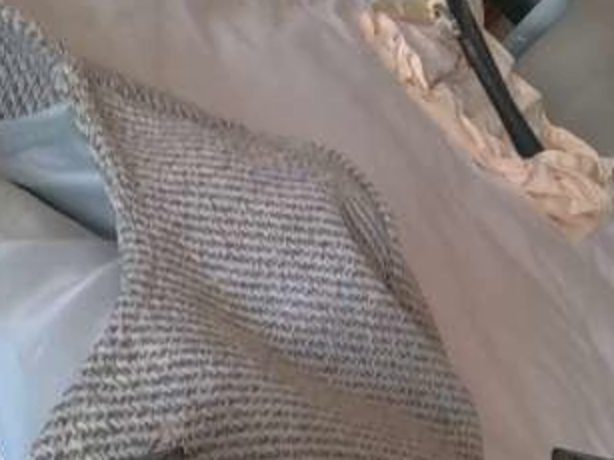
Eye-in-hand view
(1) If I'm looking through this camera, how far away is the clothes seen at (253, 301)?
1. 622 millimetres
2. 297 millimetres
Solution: 2.
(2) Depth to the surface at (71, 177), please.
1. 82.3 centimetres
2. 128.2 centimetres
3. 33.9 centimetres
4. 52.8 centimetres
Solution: 3.
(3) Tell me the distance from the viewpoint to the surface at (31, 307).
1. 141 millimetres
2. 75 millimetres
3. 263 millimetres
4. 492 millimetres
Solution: 3.
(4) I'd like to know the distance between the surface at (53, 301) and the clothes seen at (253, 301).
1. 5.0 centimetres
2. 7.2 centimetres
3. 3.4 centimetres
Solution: 2.
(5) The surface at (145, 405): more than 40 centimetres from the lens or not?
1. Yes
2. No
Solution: 2.
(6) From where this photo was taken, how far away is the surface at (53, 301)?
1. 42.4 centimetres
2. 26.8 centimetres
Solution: 2.
